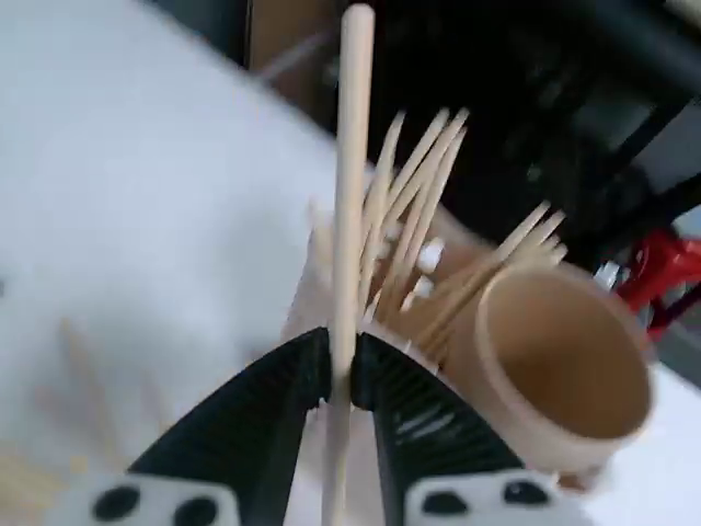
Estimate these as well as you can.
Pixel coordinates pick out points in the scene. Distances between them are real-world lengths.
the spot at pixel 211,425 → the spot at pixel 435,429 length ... 43 millimeters
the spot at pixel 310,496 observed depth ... 296 millimeters
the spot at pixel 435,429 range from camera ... 96 millimeters
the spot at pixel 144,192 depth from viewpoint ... 372 millimeters
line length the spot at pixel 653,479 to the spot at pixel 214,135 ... 456 millimeters
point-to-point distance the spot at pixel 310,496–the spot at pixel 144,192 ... 246 millimeters
